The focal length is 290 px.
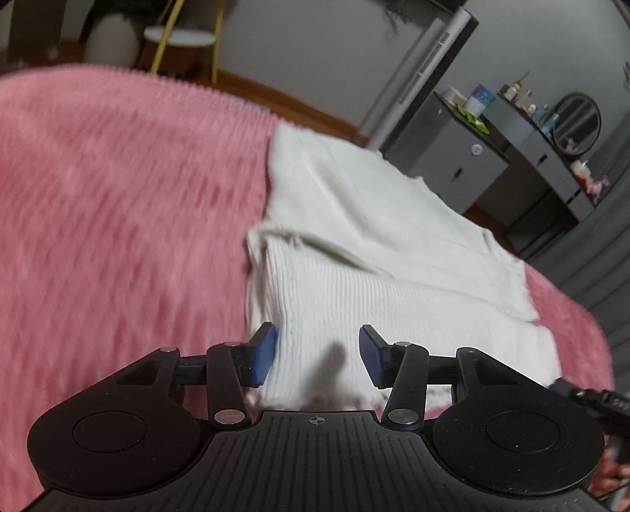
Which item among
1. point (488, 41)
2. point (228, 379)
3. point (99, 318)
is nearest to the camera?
point (228, 379)

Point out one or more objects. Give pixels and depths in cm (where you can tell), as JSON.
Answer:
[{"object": "white knit garment", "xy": [374, 252], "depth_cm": 27.7}, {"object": "pink ribbed blanket", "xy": [118, 205], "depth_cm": 19.3}, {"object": "grey cabinet", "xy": [453, 158], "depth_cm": 120.3}, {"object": "round mirror", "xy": [577, 122]}]

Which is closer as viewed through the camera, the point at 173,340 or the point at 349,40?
the point at 173,340

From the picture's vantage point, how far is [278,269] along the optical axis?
18.2cm

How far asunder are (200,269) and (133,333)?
6.7cm

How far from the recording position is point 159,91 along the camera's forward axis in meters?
0.296

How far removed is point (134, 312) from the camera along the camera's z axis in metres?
0.158

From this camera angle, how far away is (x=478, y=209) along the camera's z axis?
1884 mm

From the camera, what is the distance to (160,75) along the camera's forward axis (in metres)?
1.251

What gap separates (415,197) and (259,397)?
345 millimetres

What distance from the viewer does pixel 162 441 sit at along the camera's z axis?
0.160 feet

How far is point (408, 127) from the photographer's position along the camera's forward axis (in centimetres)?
143.9

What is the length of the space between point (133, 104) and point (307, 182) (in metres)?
0.231

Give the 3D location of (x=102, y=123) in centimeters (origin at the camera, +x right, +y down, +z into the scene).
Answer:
(-22.5, -14.6, 22.7)

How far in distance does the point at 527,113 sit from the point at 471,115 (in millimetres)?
458

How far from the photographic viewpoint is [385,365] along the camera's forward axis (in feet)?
0.356

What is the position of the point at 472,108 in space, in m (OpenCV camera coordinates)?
(0.844, -0.824, 1.275)

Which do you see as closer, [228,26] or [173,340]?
[173,340]
